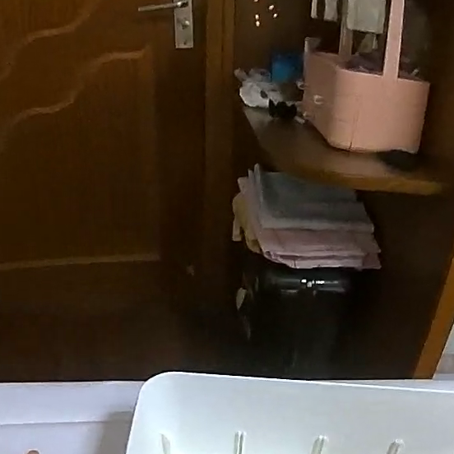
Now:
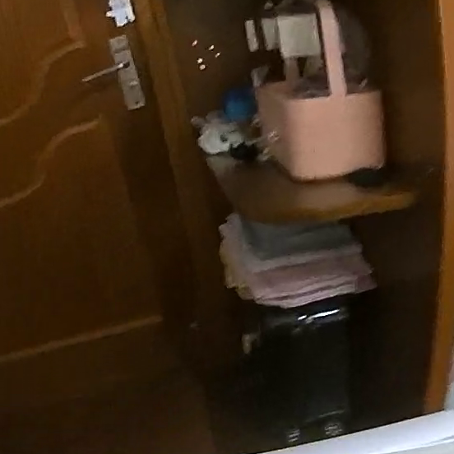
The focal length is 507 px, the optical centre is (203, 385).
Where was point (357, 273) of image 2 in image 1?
[365, 250]
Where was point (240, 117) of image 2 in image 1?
[284, 78]
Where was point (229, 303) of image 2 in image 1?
[228, 256]
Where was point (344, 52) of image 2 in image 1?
[404, 38]
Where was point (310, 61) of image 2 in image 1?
[368, 39]
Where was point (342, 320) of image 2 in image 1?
[341, 292]
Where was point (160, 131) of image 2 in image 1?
[202, 75]
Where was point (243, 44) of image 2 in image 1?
[304, 10]
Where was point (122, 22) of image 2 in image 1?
out of view
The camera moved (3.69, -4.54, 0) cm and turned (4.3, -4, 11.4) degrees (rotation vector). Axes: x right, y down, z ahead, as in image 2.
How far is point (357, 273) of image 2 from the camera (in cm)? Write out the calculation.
Match in image 1: (365, 250)
Lens distortion: too large to triangulate
Estimated depth ≈ 101.5 cm
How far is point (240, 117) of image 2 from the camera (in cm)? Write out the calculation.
Match in image 1: (284, 78)
Lens distortion: too large to triangulate
Estimated depth ≈ 104.1 cm
